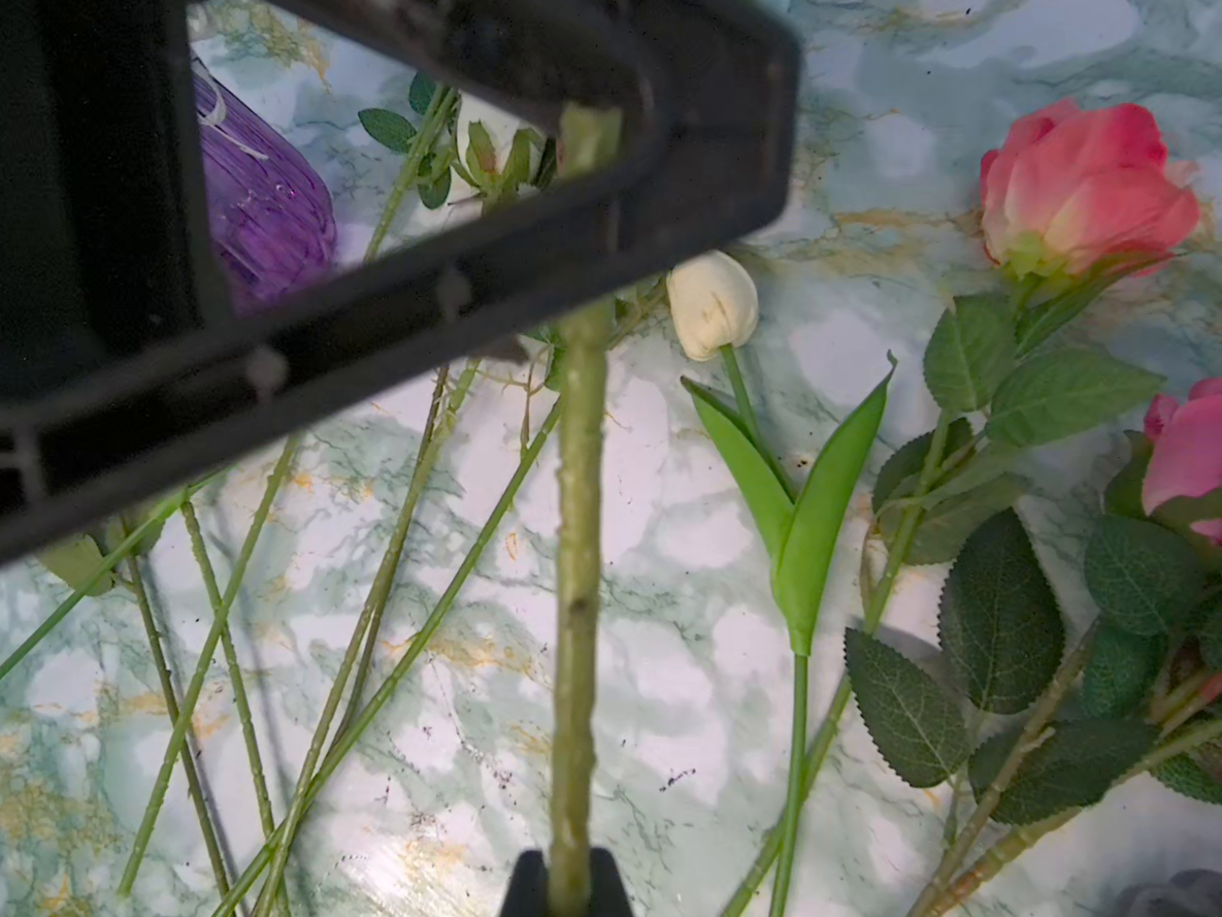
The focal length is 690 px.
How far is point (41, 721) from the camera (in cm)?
35.7
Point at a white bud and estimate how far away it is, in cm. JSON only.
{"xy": [715, 303], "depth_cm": 29.1}
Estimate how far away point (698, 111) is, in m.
0.061
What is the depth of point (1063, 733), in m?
0.235
